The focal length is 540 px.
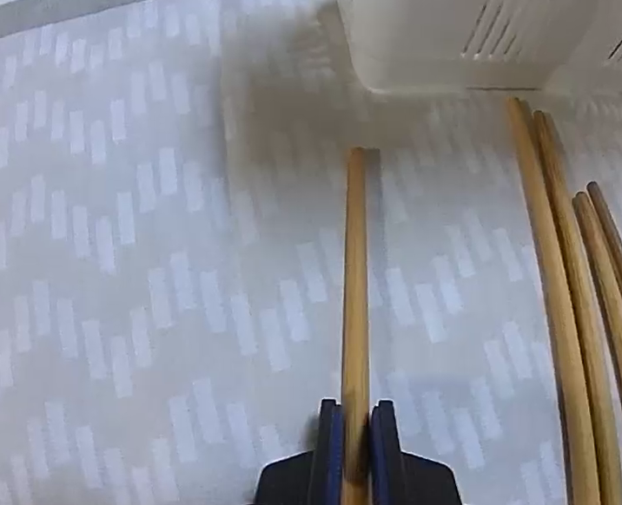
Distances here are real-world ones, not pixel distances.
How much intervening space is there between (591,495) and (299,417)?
8.3 centimetres

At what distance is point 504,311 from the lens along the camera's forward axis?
0.14m

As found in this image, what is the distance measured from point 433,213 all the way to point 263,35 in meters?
0.09

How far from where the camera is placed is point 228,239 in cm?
14.5

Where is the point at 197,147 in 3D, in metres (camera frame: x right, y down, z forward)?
(-0.034, -0.031, 0.155)

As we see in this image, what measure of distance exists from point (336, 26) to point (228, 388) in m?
0.12

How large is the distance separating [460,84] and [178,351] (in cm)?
11.8

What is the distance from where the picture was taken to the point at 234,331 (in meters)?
0.14

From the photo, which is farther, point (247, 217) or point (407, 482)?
point (247, 217)

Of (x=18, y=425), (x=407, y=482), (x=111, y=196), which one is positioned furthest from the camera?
(x=111, y=196)

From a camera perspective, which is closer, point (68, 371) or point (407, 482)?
point (407, 482)

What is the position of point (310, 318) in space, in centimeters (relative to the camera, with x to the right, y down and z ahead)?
(0.0, 1.7, 13.8)

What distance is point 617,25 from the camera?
5.26 inches

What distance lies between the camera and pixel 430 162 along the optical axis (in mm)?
157

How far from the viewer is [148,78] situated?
0.17 metres

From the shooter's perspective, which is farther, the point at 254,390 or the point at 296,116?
the point at 296,116

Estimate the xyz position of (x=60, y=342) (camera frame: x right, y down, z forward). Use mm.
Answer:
(-68, 23, 132)

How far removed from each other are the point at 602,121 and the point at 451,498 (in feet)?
0.48

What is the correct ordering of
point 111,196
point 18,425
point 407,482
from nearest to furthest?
point 407,482 → point 18,425 → point 111,196

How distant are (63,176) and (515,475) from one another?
6.08 inches

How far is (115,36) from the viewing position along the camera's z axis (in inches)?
6.75

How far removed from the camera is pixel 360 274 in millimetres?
143

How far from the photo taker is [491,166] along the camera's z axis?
0.517 ft
